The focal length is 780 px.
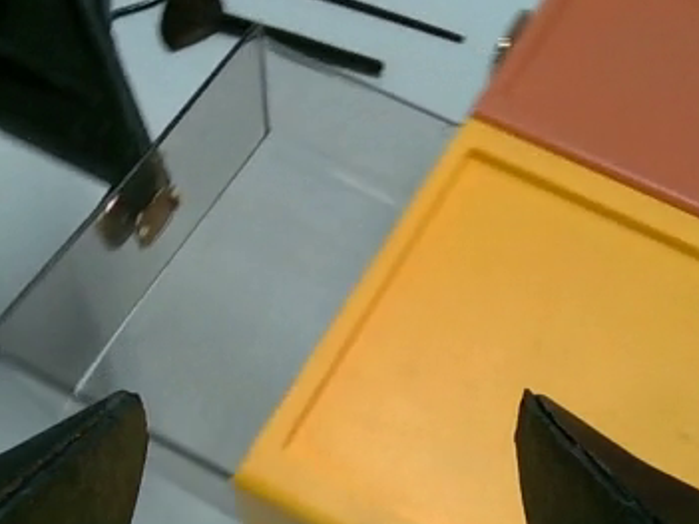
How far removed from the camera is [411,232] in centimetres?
26.5

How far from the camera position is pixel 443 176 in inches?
11.01

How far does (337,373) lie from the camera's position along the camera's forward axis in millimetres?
237

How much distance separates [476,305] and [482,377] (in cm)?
2.6

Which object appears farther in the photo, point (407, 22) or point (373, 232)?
point (407, 22)

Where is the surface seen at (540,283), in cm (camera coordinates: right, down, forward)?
(6.4, 0.7, 25.9)

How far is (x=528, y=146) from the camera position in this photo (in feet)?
0.95

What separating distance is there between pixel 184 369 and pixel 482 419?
29.5 centimetres

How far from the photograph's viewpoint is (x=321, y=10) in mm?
677

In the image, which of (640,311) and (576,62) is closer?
(640,311)

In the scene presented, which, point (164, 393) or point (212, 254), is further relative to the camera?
point (212, 254)

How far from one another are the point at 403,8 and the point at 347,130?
0.493ft

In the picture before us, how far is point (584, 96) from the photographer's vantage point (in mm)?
309

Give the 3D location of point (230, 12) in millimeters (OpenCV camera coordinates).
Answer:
(-99, -206, 668)

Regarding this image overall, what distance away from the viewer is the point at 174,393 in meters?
0.48

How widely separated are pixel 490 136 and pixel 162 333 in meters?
0.29

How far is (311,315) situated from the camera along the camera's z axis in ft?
1.68

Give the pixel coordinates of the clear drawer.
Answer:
(204, 256)
